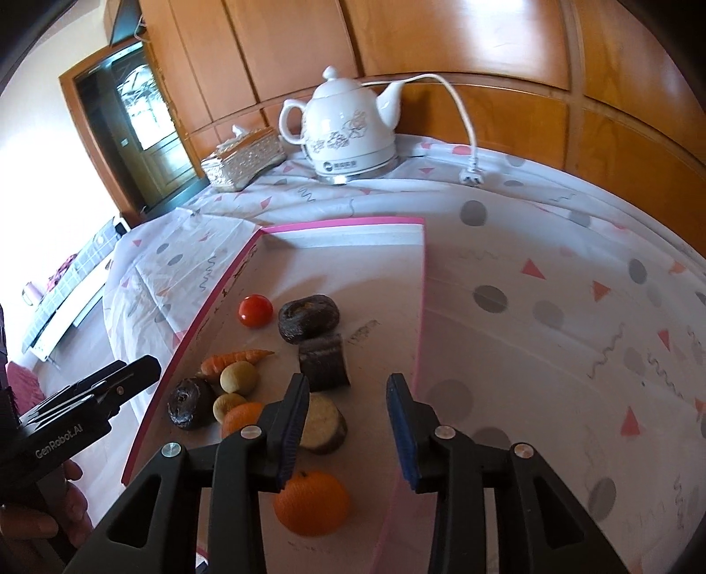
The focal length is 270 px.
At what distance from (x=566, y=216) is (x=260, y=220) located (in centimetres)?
40.2

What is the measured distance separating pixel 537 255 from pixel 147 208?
4309 mm

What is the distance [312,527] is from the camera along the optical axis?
95 millimetres

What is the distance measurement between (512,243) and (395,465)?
232mm

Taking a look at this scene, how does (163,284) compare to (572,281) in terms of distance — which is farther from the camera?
(163,284)

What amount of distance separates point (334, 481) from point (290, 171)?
0.54 meters

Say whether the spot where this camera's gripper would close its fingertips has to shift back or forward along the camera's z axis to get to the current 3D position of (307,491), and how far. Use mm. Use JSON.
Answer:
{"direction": "back", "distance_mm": 24}

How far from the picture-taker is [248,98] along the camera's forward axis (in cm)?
59.1

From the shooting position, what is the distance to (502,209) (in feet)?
0.81

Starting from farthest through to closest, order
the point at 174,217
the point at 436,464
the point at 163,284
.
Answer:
the point at 174,217 > the point at 163,284 > the point at 436,464

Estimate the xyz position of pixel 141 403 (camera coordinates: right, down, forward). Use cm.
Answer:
(-21.5, 10.0, 21.1)

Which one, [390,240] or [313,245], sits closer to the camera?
[390,240]

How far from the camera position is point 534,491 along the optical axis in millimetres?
46

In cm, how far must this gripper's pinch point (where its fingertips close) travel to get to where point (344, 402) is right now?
4.7

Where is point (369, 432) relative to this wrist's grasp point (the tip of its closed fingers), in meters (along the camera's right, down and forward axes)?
(0.013, 0.039, 0.023)

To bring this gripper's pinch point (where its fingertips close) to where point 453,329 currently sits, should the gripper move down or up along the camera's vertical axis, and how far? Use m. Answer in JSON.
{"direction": "up", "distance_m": 0.021}

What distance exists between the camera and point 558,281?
196 millimetres

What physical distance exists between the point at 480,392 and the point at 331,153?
37.5 centimetres

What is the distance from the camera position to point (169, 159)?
9.482 feet

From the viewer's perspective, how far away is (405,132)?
1.394ft

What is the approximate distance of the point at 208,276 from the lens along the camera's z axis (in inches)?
12.44

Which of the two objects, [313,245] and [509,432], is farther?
[313,245]

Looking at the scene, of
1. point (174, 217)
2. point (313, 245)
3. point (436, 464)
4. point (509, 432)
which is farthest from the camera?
point (174, 217)

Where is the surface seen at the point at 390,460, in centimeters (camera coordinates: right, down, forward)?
(2.5, 8.9, 13.8)

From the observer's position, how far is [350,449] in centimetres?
14.8

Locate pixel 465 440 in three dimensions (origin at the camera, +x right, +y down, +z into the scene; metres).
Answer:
(0.036, 0.041, 0.071)

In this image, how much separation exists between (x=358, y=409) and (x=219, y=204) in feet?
1.67
